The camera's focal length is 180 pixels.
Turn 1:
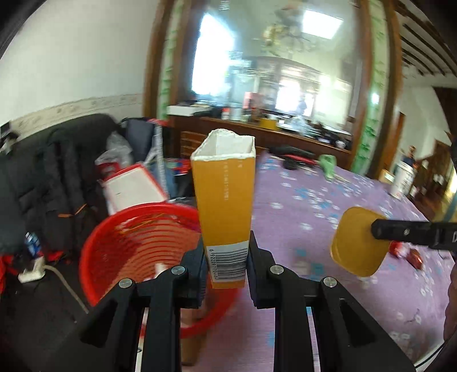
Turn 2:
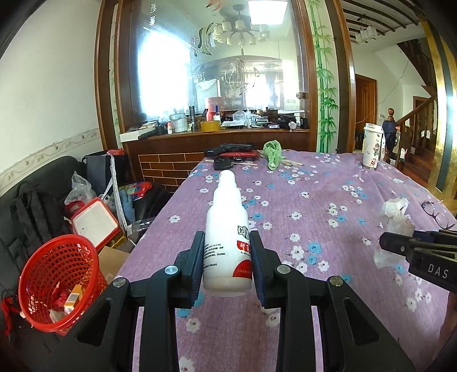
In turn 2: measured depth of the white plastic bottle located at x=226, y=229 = 104 mm
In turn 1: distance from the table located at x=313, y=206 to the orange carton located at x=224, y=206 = 410 mm
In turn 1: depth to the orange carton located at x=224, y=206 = 71 mm
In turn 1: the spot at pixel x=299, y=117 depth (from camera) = 904 mm
